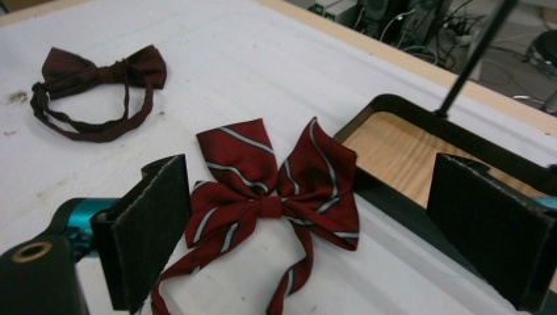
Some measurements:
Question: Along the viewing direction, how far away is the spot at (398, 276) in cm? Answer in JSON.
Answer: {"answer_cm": 19.0}

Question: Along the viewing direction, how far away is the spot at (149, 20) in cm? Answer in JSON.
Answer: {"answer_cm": 40.8}

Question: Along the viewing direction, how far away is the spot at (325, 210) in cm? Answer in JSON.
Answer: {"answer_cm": 21.4}

